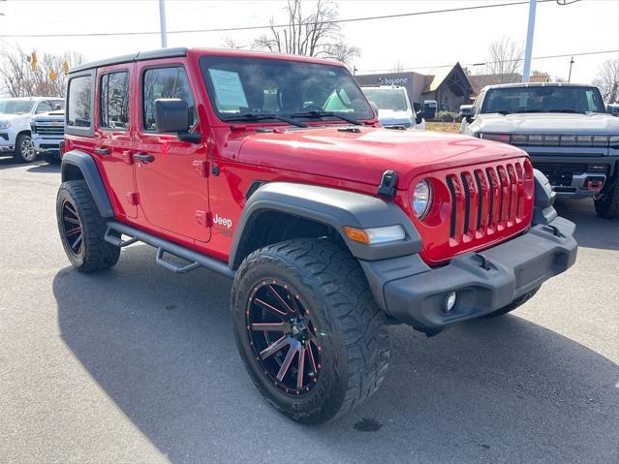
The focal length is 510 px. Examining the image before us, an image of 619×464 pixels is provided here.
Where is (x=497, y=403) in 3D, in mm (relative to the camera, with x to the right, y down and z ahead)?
(1064, 971, 2878)

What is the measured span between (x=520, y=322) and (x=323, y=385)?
2.13 m

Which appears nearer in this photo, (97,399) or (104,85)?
(97,399)

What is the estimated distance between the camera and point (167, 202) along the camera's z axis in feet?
12.4

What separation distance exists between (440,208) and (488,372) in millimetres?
1316

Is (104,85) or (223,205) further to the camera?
(104,85)

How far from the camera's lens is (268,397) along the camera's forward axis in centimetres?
279

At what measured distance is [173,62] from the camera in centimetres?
354

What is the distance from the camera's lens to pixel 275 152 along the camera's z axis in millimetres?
2881

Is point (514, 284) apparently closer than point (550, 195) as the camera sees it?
Yes

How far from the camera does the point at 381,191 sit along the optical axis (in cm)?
235

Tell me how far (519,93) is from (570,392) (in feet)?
20.9

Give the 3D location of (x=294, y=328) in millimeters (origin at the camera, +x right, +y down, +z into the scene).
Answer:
(-80, 502, 2635)

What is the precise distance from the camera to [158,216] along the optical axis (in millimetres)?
3927

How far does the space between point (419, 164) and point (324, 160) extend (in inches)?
19.4

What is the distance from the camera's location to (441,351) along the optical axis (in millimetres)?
3481

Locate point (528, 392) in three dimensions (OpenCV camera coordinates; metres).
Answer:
(1.28, 0.94, 2.98)

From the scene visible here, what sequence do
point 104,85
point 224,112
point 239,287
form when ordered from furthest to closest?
1. point 104,85
2. point 224,112
3. point 239,287

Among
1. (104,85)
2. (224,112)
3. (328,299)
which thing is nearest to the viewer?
(328,299)

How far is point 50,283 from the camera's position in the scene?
489cm

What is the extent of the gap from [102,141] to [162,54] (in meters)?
1.22

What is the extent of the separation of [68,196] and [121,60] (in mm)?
1506

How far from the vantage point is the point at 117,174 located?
4370 mm
